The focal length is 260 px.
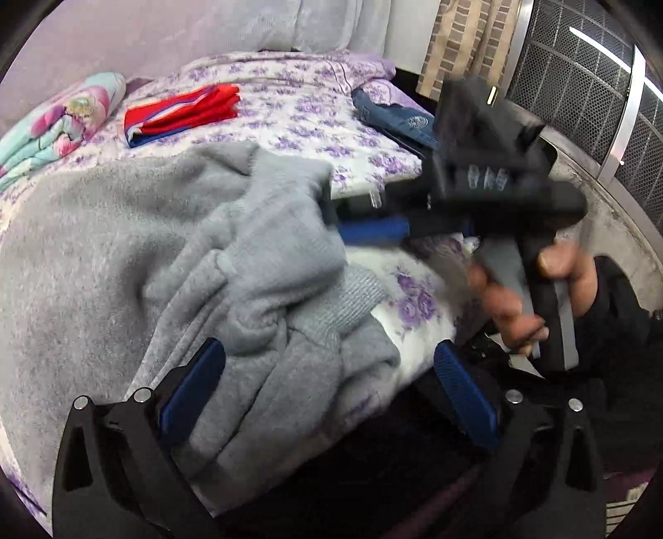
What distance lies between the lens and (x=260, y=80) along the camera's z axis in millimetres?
580

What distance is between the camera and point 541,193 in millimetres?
82

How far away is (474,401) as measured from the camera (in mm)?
69

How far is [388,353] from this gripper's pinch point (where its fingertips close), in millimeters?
36

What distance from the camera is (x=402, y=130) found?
16.47 inches

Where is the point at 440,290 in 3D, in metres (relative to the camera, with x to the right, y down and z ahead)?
(0.092, 0.015, 0.200)

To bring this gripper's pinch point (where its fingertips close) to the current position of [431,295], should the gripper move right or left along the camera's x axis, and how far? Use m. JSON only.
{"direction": "right", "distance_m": 0.082}

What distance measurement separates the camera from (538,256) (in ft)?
0.363

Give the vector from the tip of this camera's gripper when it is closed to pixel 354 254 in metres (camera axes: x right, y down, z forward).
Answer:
(0.020, -0.049, 0.075)

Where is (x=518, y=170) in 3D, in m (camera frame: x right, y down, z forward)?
(0.081, -0.043, 0.081)

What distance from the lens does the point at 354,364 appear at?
13.0cm

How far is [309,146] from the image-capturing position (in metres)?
0.344

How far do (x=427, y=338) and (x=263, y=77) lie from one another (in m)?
0.798

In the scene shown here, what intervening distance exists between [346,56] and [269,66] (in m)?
0.338

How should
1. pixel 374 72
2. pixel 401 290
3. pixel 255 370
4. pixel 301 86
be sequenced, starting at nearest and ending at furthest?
1. pixel 255 370
2. pixel 401 290
3. pixel 301 86
4. pixel 374 72

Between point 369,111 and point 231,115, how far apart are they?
0.922 feet

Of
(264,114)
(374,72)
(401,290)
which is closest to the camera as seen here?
(401,290)

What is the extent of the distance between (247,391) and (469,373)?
9.4cm

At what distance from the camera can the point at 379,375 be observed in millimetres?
142

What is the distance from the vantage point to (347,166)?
0.318 metres

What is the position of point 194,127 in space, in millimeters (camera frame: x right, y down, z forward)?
(-240, -256, 354)

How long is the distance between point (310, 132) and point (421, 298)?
0.351m

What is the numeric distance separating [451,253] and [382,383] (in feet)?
0.516

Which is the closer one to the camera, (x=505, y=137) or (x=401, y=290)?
(x=505, y=137)

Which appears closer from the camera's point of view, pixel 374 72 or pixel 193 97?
pixel 193 97

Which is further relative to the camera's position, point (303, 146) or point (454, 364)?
point (303, 146)

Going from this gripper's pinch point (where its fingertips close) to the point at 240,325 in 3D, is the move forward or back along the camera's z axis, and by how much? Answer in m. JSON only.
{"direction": "back", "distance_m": 0.022}
